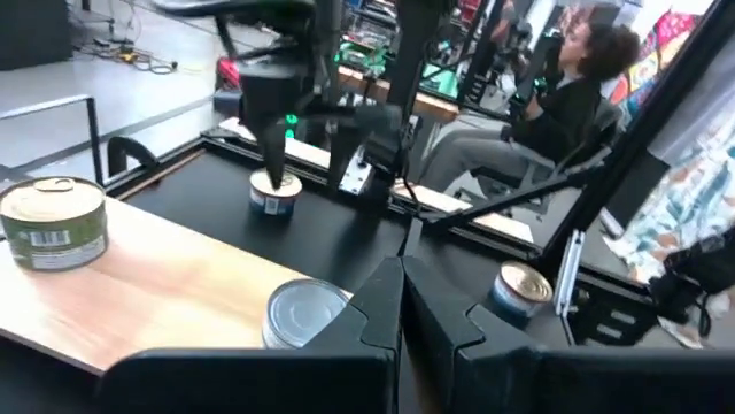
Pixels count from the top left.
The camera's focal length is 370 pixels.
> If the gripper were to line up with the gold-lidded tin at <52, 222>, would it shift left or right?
Left.
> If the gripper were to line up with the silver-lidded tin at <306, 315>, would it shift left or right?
Left.
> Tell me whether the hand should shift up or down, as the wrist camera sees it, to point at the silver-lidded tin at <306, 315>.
Down.
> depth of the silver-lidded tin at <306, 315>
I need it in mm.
346 mm.
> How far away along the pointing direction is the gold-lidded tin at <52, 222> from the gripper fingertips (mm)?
227 mm.
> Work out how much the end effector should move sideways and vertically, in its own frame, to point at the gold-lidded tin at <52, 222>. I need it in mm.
312 mm to the left, 75 mm down.
